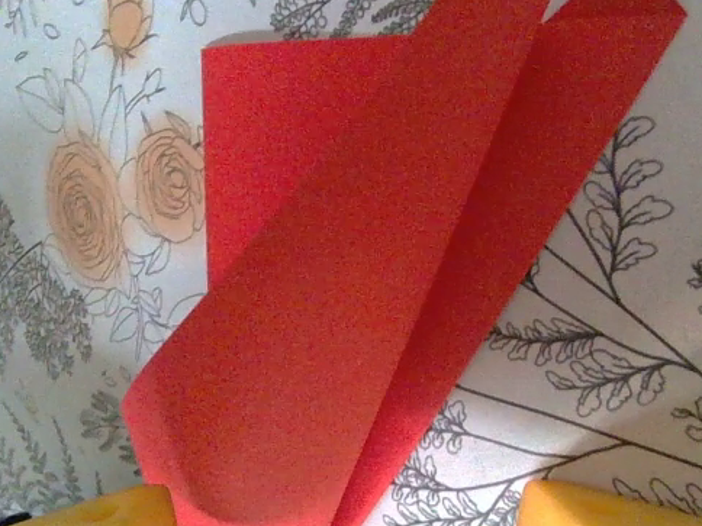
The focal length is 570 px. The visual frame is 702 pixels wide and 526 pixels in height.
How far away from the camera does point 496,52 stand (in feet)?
0.242

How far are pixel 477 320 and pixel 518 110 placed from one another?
3.1 centimetres

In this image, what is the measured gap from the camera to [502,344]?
0.089 m

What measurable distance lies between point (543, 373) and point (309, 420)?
3.8 cm

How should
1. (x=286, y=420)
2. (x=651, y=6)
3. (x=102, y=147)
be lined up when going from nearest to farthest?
(x=651, y=6)
(x=286, y=420)
(x=102, y=147)

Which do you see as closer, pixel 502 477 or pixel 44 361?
pixel 502 477

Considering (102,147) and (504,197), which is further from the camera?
(102,147)

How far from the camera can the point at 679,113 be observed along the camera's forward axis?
7.1 cm

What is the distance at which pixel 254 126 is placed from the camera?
10.8cm

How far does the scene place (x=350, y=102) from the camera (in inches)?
3.76

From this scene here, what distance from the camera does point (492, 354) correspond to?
0.091 metres

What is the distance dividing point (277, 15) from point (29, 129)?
10.2cm

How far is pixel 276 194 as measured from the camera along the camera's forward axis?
4.22 inches

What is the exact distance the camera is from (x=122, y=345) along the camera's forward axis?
0.158 meters

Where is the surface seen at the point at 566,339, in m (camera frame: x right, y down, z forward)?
(0.032, 0.011, 0.083)

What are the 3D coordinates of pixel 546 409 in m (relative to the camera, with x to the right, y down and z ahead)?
(0.030, 0.023, 0.087)
